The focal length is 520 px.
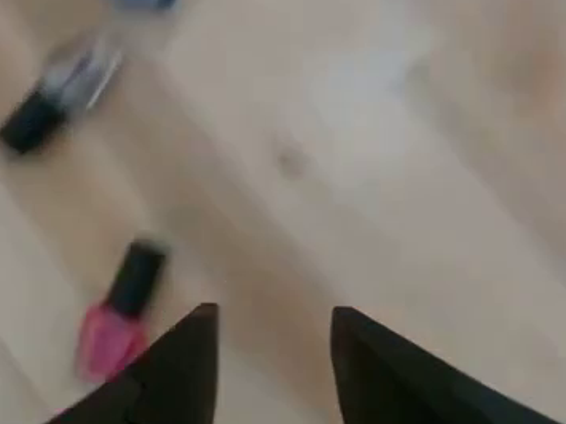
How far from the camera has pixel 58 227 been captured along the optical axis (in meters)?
0.21

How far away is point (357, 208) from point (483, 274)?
5.3cm

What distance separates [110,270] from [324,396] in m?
0.10

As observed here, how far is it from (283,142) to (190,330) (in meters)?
0.13

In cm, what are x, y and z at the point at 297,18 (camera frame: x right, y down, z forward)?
(0.5, -7.7, 21.2)

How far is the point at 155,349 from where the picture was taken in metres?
0.08

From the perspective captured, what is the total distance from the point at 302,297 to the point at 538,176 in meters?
0.10

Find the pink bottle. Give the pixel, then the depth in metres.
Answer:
(115, 314), 0.199 metres

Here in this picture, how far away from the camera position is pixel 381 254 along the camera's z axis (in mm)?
204

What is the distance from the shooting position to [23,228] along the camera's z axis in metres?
0.21

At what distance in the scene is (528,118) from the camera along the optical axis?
0.20 meters

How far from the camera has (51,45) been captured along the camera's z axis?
0.22m

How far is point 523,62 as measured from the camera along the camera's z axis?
206 millimetres

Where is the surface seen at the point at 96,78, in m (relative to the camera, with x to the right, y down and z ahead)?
(-0.079, -0.056, 0.213)

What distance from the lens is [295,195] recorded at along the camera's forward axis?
0.679ft
